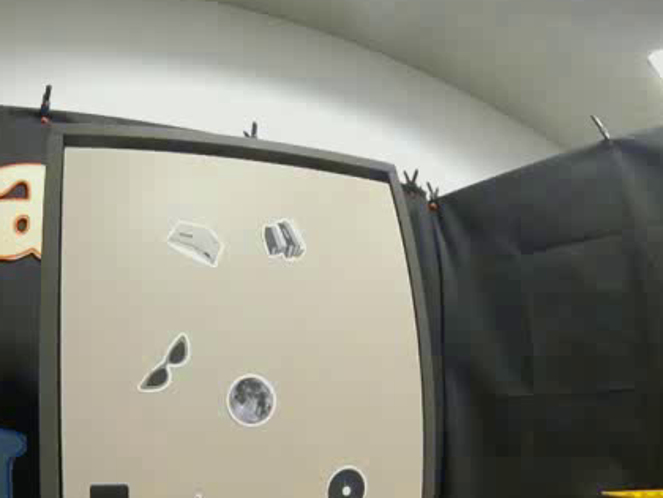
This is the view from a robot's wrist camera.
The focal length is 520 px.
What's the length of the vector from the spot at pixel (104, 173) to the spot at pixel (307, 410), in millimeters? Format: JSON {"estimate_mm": 311}
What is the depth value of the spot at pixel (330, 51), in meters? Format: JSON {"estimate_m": 2.13}
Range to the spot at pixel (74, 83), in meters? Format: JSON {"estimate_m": 1.22}
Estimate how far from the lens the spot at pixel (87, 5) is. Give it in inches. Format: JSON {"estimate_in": 57}
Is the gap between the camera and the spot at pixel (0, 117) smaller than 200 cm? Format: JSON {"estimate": true}
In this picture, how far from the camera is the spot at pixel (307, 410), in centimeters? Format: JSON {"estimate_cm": 44}
